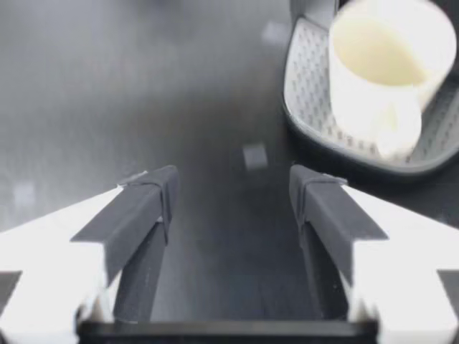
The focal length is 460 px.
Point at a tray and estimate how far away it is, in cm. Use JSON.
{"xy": [306, 96], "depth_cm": 38.5}
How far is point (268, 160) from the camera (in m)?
0.41
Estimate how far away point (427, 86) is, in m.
0.28
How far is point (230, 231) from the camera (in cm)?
38.3
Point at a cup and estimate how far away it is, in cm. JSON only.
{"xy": [392, 46], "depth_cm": 34.8}
